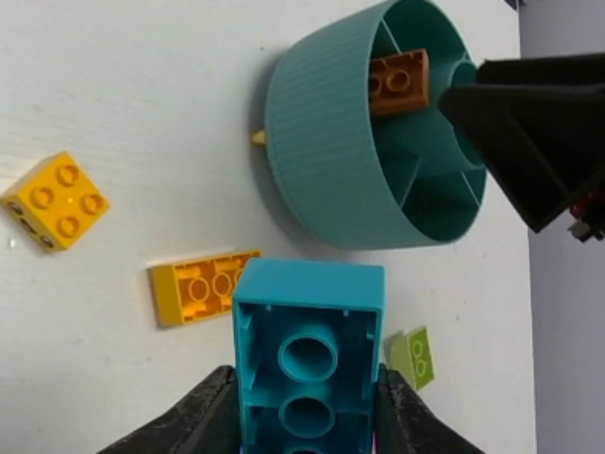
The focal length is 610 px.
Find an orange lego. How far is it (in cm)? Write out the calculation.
Position in the image: (398, 76)
Edges: (398, 55), (398, 112)
Size in pixels = 112 - 55 = 57 px
Actual size ≈ 3.3 cm
Depth = focal length × actual size / size in pixels = 610 × 3.3 / 57 = 35.3 cm
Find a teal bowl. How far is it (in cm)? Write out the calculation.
Position in the image: (370, 183)
Edges: (360, 12), (385, 248)
Size in pixels = √((385 - 360)² + (248 - 12)²) = 237 px
Actual size ≈ 13.4 cm
Depth = focal length × actual size / size in pixels = 610 × 13.4 / 237 = 34.5 cm
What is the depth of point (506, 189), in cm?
28.5
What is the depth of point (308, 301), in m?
0.124
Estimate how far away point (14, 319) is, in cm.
26.7
